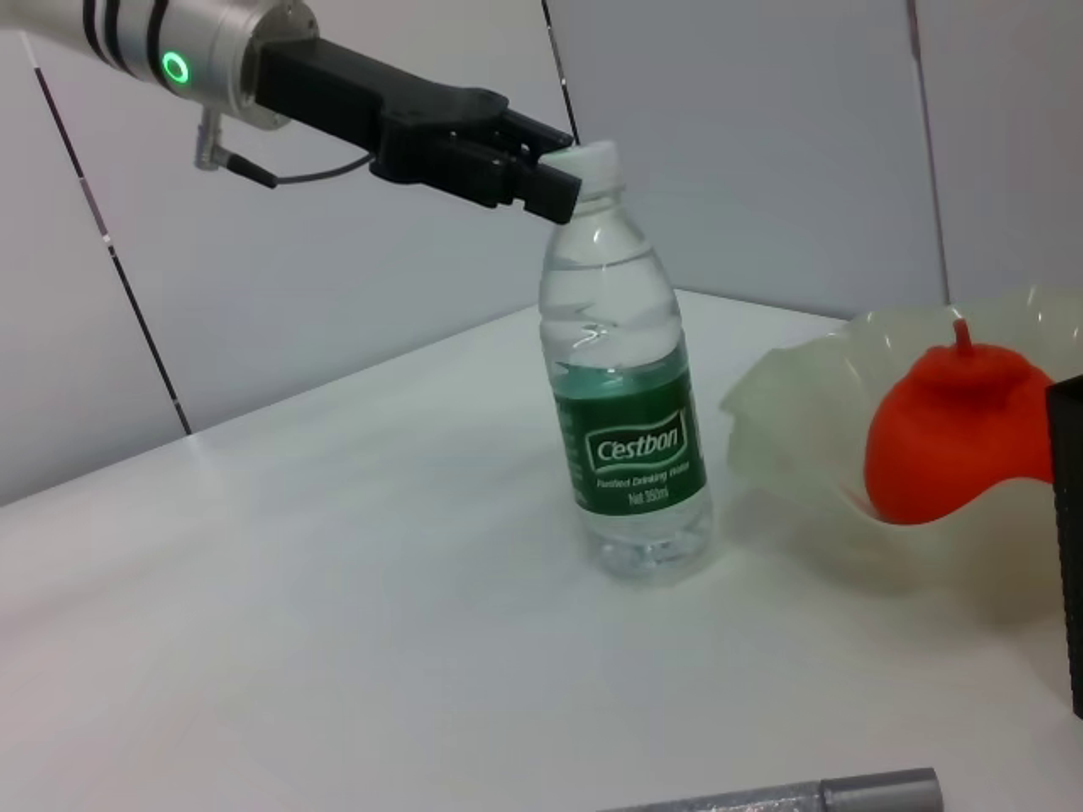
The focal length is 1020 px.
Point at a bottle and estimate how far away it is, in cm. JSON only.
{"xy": [611, 312], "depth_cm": 42.2}
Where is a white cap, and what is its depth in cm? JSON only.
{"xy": [596, 161], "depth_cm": 40.9}
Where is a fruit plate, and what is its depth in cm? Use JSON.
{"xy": [802, 410], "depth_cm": 48.7}
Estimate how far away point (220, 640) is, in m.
0.50
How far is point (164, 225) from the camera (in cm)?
80.0
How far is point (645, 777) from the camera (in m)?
0.34
